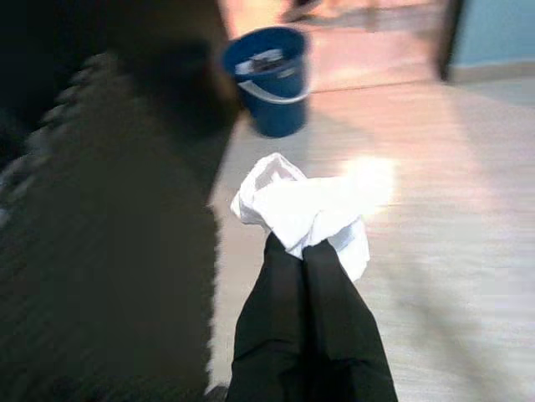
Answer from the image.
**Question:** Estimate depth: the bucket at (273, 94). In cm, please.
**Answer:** 103.2

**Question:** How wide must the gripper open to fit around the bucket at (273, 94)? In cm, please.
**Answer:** 21.7

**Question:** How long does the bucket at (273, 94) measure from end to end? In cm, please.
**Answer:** 35.7

